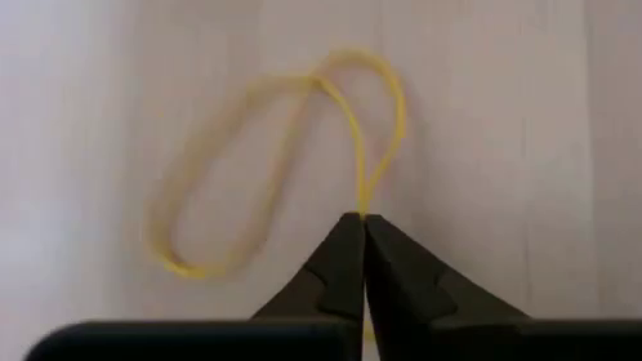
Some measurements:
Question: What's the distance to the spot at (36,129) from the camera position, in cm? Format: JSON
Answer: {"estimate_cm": 14.3}

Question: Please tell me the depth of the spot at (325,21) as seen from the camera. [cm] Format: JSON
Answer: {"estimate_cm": 12.9}

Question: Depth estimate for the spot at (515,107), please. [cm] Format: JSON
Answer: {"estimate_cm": 12.0}

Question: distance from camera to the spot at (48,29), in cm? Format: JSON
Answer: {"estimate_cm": 14.5}

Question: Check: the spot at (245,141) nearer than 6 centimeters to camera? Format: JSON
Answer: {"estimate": false}

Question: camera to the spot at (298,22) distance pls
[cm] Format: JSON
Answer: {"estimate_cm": 13.1}

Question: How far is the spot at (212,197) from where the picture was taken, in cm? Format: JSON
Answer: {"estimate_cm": 13.2}

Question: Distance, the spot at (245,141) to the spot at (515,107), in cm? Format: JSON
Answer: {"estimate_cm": 8.1}

